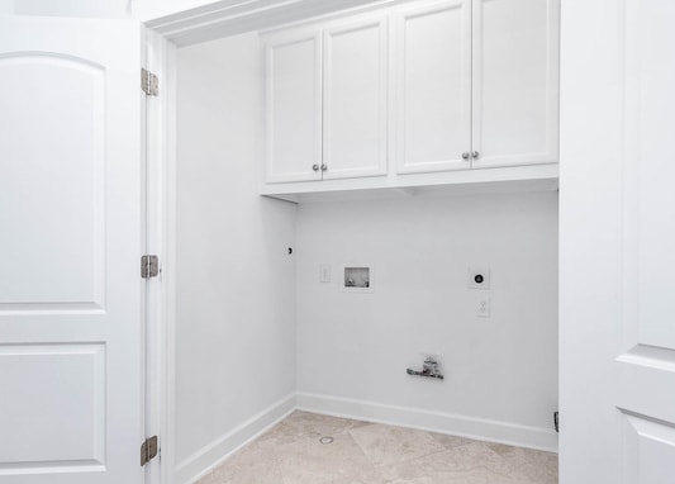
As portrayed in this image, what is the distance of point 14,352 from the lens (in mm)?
1517

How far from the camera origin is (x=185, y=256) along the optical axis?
193cm

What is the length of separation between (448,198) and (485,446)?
4.97ft

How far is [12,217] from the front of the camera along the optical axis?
1527 mm

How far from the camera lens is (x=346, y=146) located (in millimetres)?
2286

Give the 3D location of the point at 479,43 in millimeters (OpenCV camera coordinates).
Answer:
(725, -1004, 1979)

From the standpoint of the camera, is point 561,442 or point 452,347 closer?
point 561,442

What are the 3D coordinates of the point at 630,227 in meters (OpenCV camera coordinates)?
(0.64, -0.03, 0.81)

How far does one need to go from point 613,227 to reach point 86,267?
5.63ft

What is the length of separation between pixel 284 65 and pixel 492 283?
6.06 feet

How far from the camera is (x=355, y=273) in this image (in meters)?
2.71

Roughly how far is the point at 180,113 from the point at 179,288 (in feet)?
2.72

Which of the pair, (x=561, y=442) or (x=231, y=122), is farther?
(x=231, y=122)

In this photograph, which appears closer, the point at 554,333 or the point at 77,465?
the point at 77,465

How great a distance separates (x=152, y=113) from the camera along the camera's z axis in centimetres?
165

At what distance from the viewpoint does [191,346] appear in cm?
197

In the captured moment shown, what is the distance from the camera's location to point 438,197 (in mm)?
2466

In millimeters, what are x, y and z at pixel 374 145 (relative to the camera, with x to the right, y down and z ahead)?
(214, -545, 2218)

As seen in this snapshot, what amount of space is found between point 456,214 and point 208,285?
152cm

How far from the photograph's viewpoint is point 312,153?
2.37m

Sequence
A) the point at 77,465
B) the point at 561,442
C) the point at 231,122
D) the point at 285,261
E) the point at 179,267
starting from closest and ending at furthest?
the point at 561,442 < the point at 77,465 < the point at 179,267 < the point at 231,122 < the point at 285,261

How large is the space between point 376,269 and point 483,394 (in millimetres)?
1036

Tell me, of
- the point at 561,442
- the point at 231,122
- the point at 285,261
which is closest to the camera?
the point at 561,442
